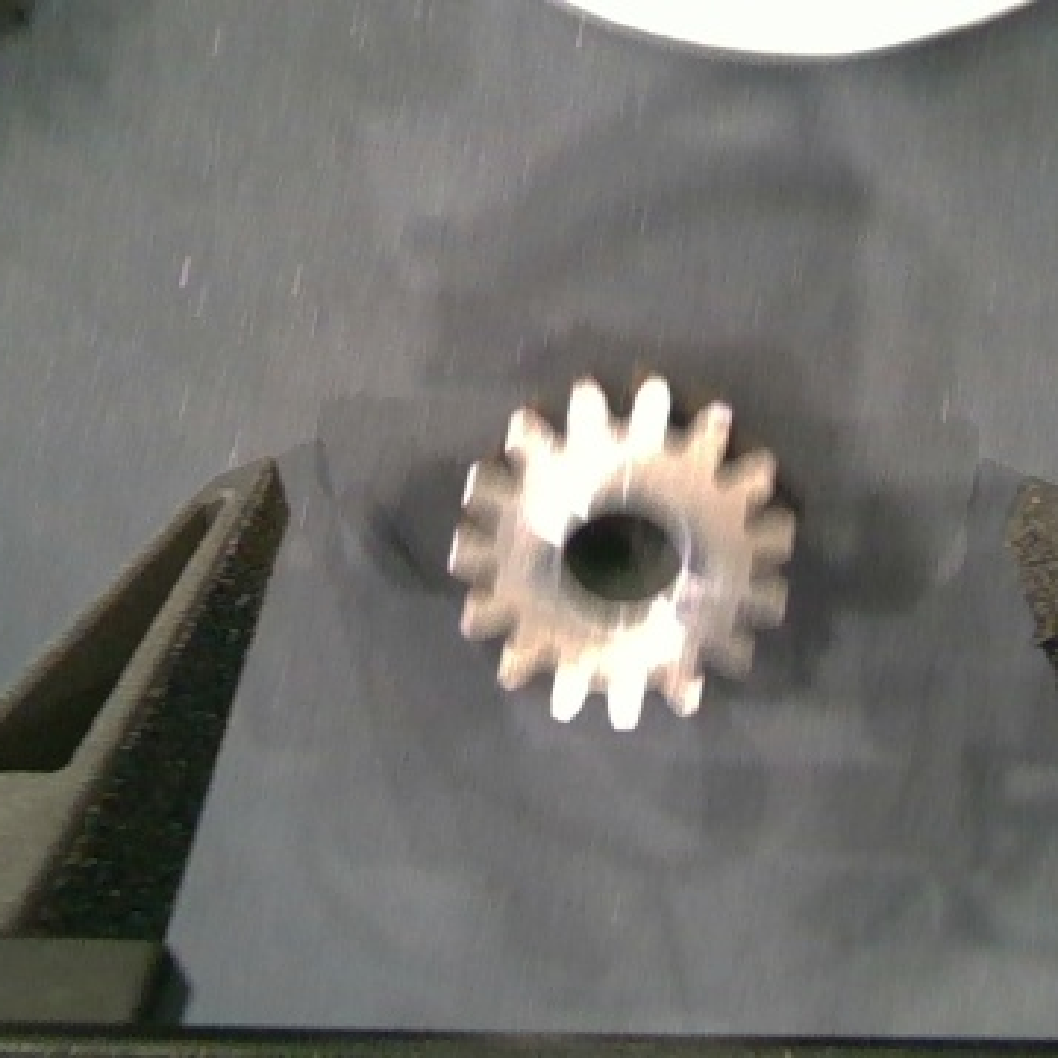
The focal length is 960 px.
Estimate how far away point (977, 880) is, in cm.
15.9
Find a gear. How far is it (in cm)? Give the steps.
Pixel: (674, 559)
Endpoints: (456, 529), (780, 570)
Size in the image = √((780 − 456)² + (570 − 529)²) = 327 px
True size ≈ 4.1 cm
Depth = focal length × true size / size in the image = 960 × 4.1 / 327 = 12.0 cm
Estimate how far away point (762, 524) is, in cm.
11.9
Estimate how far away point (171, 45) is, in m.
0.125
